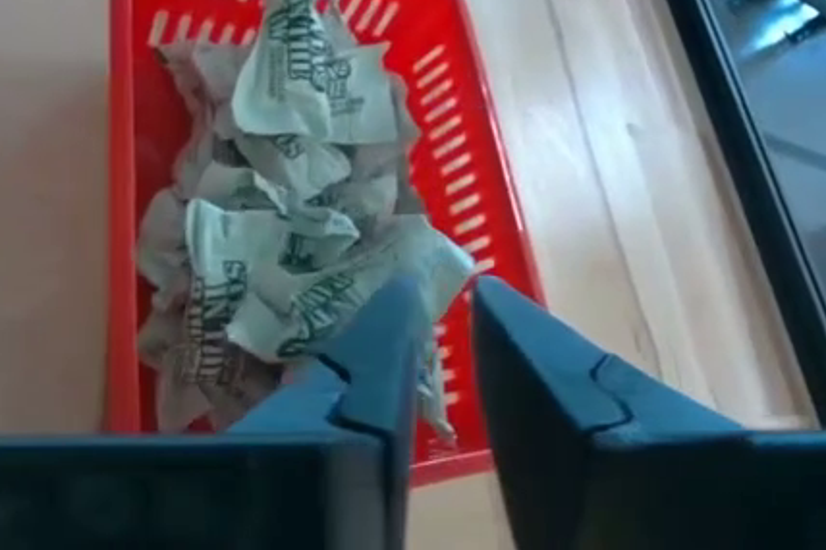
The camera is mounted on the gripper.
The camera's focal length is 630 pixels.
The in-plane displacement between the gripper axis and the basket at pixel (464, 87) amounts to 1 cm right and 2 cm up.
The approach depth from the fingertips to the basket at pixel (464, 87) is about 11 cm.
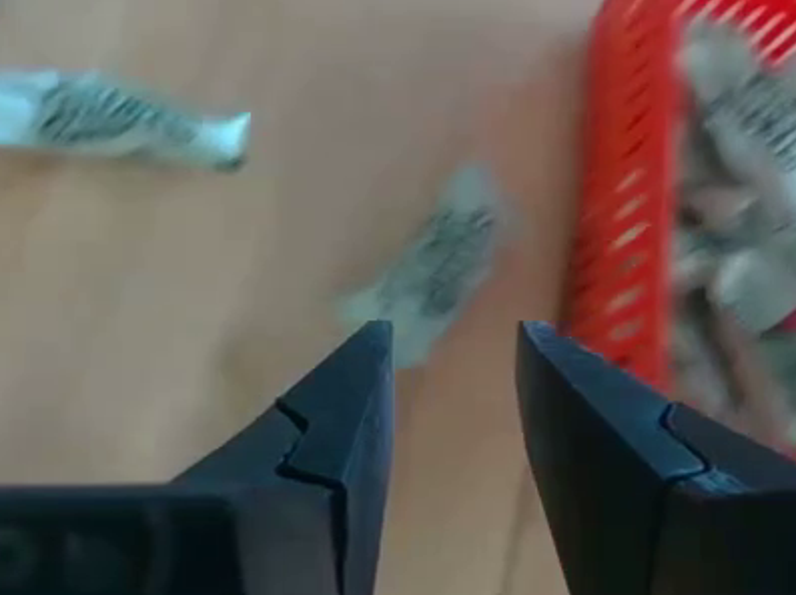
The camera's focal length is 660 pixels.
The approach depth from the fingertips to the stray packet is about 5 cm.
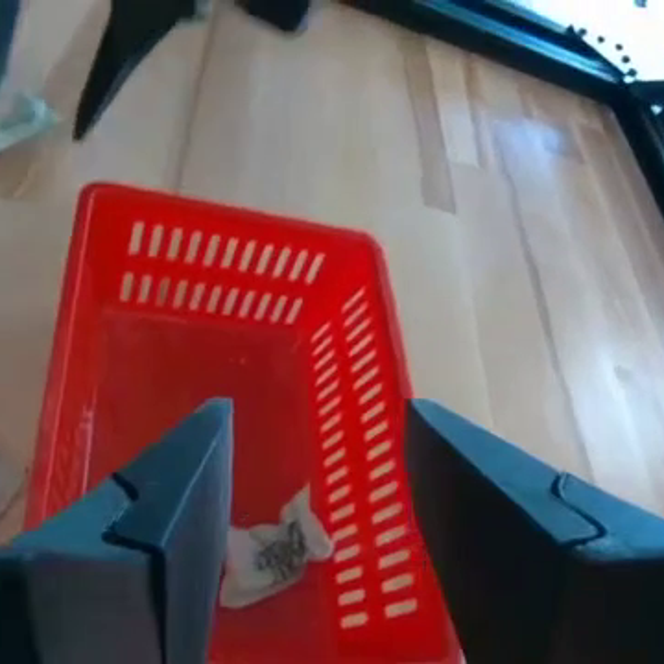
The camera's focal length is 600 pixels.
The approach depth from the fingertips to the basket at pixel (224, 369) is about 12 cm.
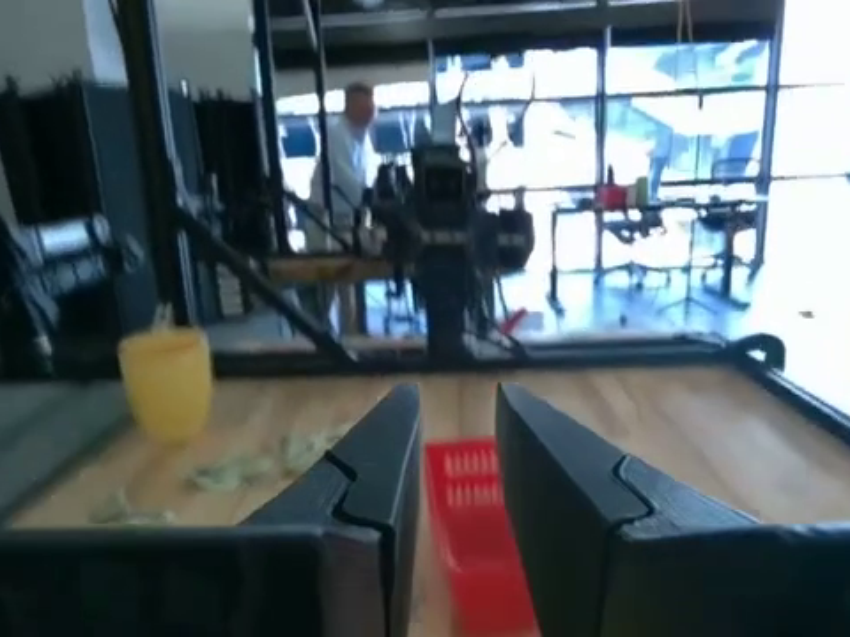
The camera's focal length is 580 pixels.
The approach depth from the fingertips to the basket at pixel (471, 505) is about 27 cm.
